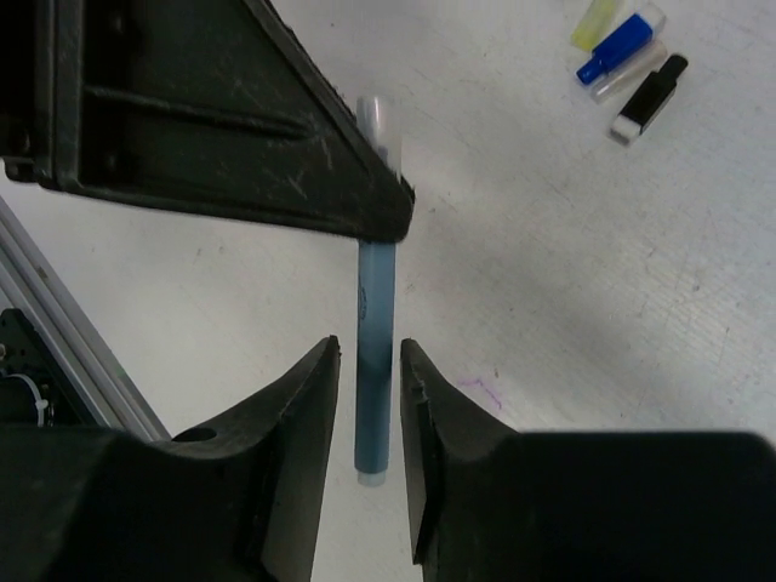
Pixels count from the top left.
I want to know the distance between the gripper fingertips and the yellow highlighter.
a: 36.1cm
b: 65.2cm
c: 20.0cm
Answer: c
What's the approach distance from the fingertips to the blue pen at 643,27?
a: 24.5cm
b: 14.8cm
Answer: b
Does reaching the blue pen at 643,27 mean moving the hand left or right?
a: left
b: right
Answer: b
